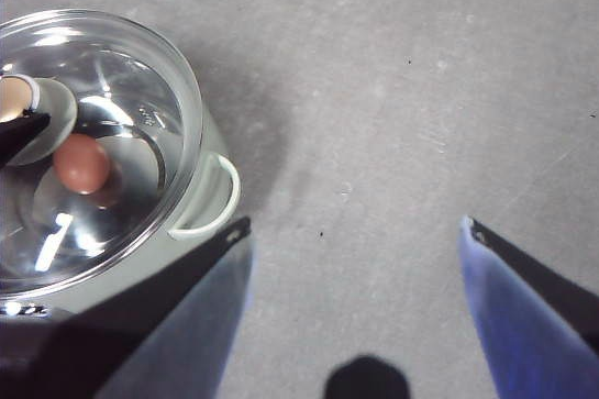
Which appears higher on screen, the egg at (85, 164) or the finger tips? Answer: the egg at (85, 164)
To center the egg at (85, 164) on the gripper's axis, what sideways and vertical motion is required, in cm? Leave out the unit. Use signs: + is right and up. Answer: [-23.3, -10.6]
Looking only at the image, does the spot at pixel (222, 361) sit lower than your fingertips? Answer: yes
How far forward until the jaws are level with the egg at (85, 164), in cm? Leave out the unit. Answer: 27.3
